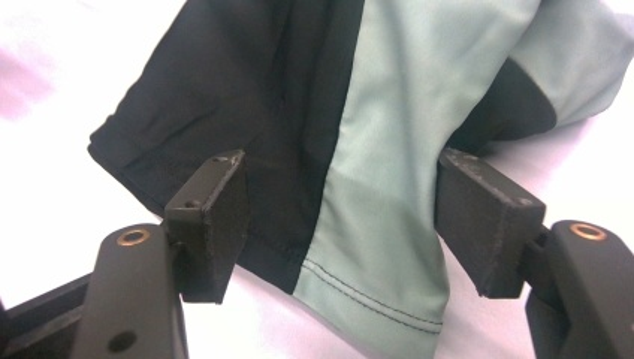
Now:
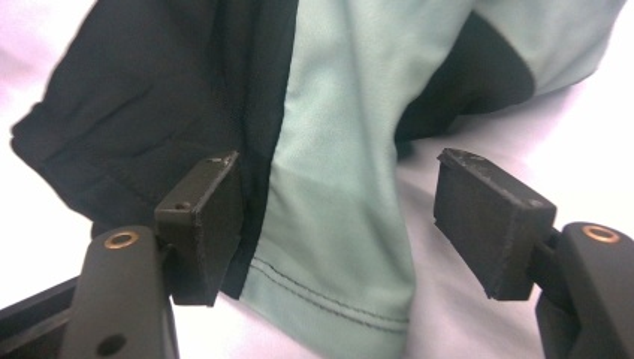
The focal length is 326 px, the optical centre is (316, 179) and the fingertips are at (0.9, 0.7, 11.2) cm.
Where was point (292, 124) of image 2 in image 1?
[345, 146]
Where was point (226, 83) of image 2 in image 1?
[285, 107]
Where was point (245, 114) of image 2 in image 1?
[303, 135]
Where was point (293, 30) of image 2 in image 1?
[351, 66]
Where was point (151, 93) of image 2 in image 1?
[218, 113]
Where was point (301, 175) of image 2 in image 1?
[352, 192]
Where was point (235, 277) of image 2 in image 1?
[289, 275]
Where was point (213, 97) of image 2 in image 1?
[271, 118]
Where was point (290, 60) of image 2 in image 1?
[347, 91]
